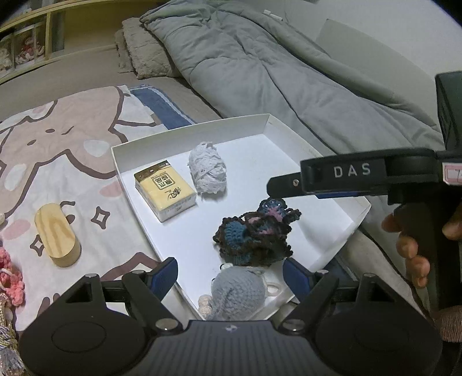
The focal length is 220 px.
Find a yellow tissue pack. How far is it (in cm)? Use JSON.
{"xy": [161, 186], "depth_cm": 26.0}
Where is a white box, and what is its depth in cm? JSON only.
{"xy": [259, 148], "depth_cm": 40.9}
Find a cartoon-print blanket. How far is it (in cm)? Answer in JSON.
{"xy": [55, 146], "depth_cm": 28.7}
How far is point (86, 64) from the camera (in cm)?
56.3
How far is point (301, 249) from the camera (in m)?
0.29
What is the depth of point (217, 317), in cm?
18.1
